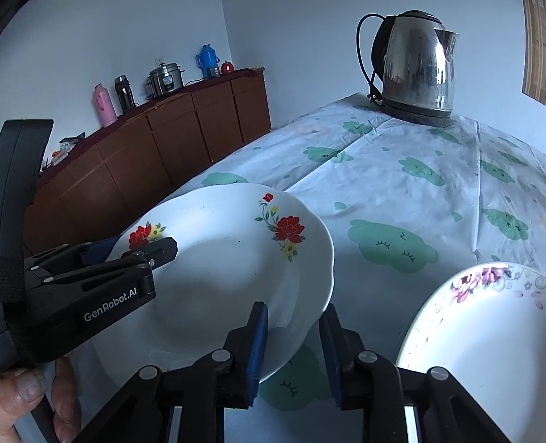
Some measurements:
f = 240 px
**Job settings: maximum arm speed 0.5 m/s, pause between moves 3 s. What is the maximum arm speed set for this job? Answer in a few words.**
0.5 m/s

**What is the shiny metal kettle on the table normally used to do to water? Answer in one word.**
Boil

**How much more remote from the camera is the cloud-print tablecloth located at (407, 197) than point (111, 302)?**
0.123m

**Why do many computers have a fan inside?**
The fan moves air over the parts to keep them from overheating.

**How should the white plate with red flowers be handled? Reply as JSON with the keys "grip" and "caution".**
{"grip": "hold it gently but securely by the rim", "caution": "it could break or chip, so set it down softly"}

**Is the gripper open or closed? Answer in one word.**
Open

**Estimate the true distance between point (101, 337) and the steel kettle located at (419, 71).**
0.575m

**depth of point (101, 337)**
0.112m

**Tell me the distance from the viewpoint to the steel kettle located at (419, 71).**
0.335m

